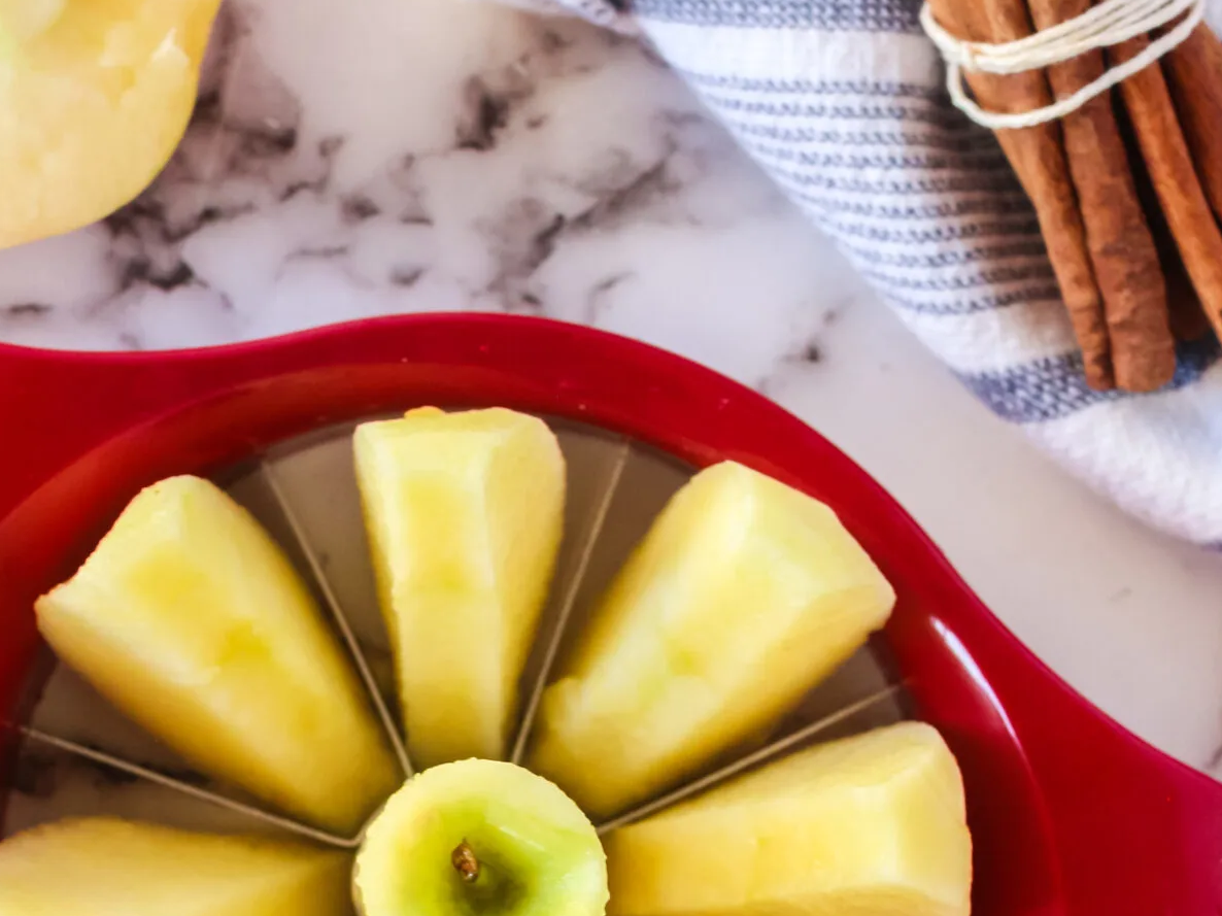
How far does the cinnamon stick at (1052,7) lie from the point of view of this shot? 32.5 centimetres
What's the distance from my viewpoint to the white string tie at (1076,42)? 32.6 centimetres
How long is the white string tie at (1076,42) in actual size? 3.1 centimetres
